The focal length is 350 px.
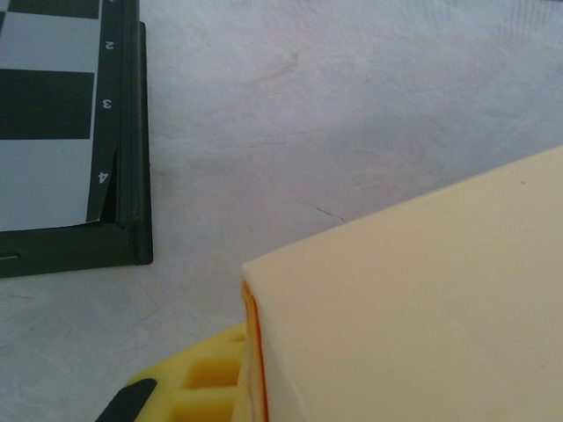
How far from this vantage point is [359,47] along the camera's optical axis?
0.937 feet

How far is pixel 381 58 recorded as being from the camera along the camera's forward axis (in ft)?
0.93

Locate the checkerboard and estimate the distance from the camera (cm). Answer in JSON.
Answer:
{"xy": [53, 132], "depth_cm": 13.7}

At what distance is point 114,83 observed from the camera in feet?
0.51

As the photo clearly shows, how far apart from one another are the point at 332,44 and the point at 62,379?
0.28m

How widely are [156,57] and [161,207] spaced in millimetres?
116

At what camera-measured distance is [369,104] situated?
251 millimetres

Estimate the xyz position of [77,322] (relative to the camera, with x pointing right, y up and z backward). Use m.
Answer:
(-0.082, -0.045, -0.141)

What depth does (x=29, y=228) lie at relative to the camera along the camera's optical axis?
11.6 cm

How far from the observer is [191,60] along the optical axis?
0.23 meters

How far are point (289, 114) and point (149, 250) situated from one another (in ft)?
0.41

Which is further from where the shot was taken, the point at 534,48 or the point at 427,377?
the point at 534,48

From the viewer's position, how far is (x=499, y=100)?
29.1 cm

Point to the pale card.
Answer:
(413, 307)

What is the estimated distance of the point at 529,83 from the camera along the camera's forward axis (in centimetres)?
31.7

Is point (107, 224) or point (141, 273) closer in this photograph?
point (107, 224)

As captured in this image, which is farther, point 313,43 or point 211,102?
point 313,43

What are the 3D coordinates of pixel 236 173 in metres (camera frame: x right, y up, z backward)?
(-0.023, 0.022, -0.196)

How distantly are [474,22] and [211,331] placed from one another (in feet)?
1.30
